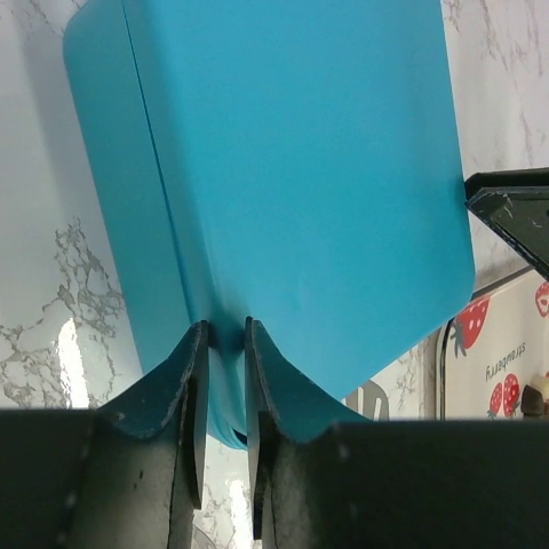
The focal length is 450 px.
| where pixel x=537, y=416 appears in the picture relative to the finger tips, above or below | Below. |
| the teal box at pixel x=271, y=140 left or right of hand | Right. |
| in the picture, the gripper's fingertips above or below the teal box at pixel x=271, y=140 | Below. |
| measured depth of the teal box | 16 cm. |
